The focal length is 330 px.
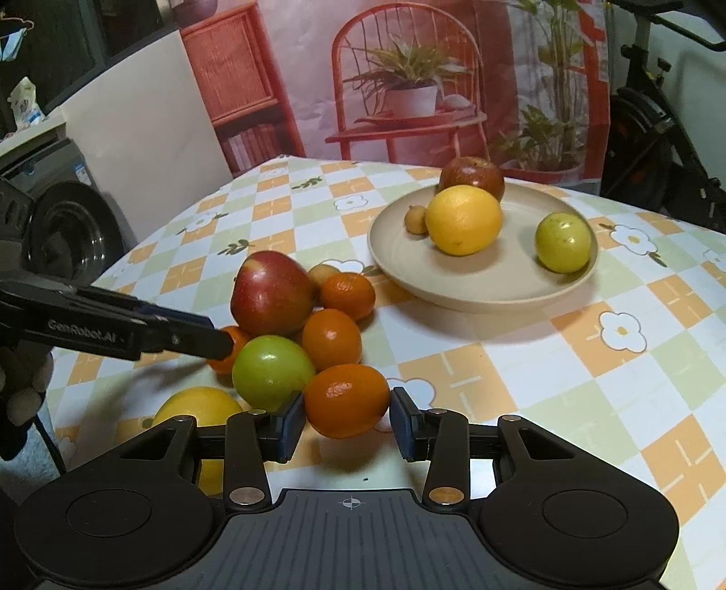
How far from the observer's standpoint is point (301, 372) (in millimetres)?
180

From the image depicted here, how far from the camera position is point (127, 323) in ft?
0.439

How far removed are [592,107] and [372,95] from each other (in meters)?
0.744

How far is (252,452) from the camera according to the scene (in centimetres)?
7.4

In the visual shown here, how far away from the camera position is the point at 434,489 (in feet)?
0.198

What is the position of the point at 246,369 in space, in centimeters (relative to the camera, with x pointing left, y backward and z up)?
(5.5, -17.7, -2.8)

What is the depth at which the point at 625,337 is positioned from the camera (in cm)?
17.3

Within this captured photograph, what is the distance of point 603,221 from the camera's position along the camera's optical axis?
0.272 metres

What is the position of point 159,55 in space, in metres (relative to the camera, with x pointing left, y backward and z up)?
(0.647, -0.764, 0.904)

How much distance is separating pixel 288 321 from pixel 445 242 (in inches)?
5.15

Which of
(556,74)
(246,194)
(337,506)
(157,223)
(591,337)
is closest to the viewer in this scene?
(337,506)

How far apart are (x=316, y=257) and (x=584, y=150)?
3.630ft

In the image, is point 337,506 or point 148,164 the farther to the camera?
point 148,164

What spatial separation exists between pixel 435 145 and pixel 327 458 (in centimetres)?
91.0

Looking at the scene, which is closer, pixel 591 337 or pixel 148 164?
pixel 591 337

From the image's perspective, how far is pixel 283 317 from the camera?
21.1cm

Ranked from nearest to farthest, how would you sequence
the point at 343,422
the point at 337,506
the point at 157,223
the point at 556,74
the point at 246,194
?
1. the point at 337,506
2. the point at 343,422
3. the point at 246,194
4. the point at 556,74
5. the point at 157,223

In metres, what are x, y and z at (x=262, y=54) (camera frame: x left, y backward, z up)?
(0.209, -0.629, 0.646)

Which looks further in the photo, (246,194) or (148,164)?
(148,164)

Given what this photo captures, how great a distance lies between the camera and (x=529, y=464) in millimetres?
62

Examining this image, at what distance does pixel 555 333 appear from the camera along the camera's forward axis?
19.4 centimetres

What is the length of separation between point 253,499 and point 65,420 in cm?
31.6

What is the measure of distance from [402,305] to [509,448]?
0.590 feet
